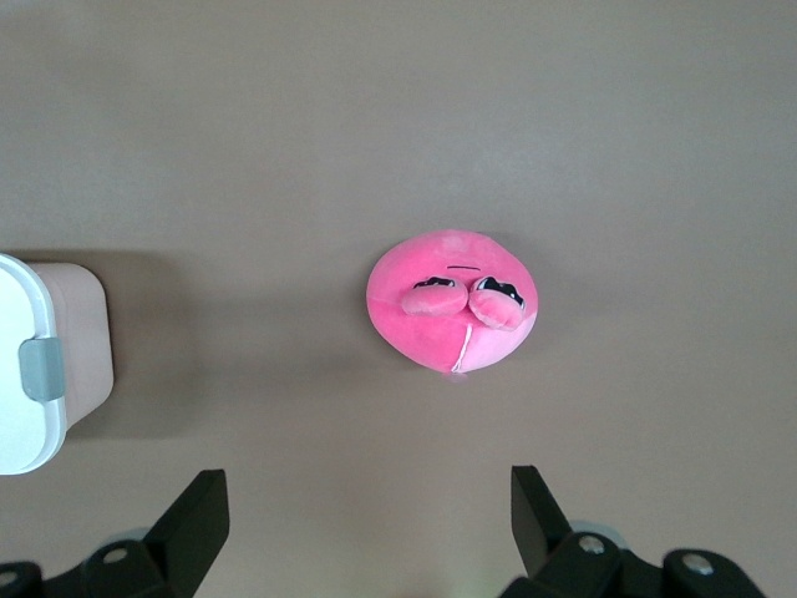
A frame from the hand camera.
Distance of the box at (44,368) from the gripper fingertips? 391 millimeters.
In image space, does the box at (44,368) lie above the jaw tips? Yes.
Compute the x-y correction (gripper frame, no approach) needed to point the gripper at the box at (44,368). Left: 297 millimeters, down: 28 millimeters.
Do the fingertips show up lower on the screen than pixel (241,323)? Yes.
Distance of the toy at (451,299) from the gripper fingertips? 285 millimeters.
